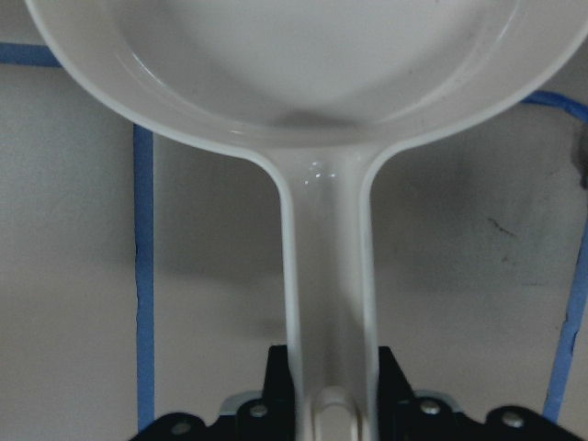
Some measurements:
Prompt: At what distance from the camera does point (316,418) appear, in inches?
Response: Maybe 5in.

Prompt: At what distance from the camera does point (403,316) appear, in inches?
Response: Maybe 9in.

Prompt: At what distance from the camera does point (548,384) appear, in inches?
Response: Maybe 10in.

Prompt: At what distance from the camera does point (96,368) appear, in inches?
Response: Maybe 10in.

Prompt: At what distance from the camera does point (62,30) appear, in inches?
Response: Maybe 6in.

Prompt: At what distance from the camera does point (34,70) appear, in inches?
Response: Maybe 8in.

